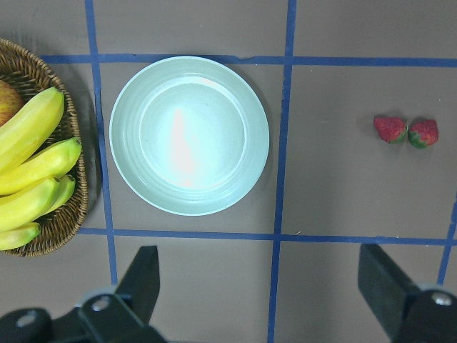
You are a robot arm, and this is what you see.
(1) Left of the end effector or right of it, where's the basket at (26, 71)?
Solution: The basket at (26, 71)? left.
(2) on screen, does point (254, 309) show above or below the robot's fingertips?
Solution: Point (254, 309) appears below the robot's fingertips in the picture.
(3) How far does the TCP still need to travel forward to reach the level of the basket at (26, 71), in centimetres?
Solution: Approx. 26.8 centimetres.
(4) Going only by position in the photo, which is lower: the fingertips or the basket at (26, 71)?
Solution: The fingertips are lower in the photo.
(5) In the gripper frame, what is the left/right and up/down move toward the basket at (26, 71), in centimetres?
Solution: Move 27.2 centimetres left and 10.5 centimetres up.
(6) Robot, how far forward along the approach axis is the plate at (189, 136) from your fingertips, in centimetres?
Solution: 27.8 centimetres ahead.
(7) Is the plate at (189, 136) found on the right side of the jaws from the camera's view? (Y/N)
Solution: N
